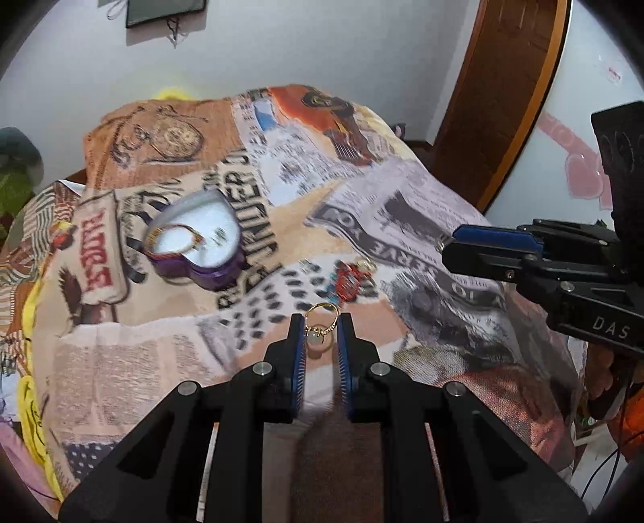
- the spot at pixel <325, 450> depth value (inches): 3.9
- distance the spot at pixel <330, 252> to the spot at pixel <325, 450> (inches): 5.8
- camera range to the spot at pixel <447, 149> (inches): 71.1
- the spot at pixel <296, 96> depth estimate (inches): 24.2
- depth of the spot at pixel <273, 226> (inches): 10.1
